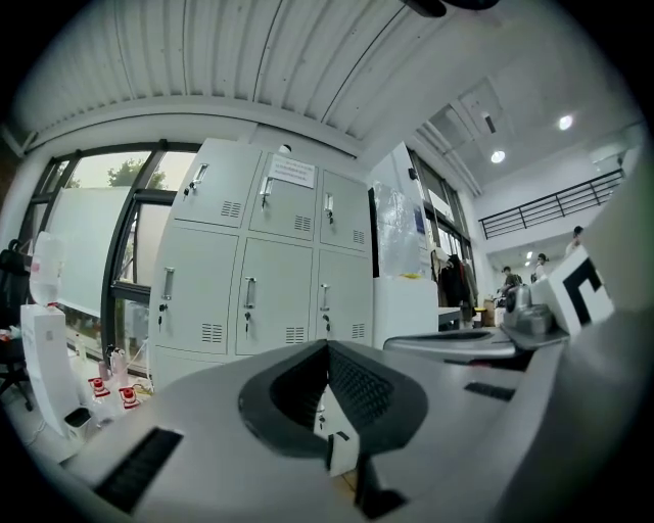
Q: Estimate the distance between the camera and the spot at pixel (194, 253). Answer in millimetres.
A: 446
Q: What distance is the spot at pixel (460, 238) from the camera at in millimetres?
A: 3423
Q: Work out how far the spot at pixel (314, 153) is from the camera's viewpoint. Answer in millimetres.
A: 1406
Q: Not the pixel distance, the real one: how far is the spot at pixel (405, 349) from the spot at pixel (249, 371) in millimetres?
A: 105
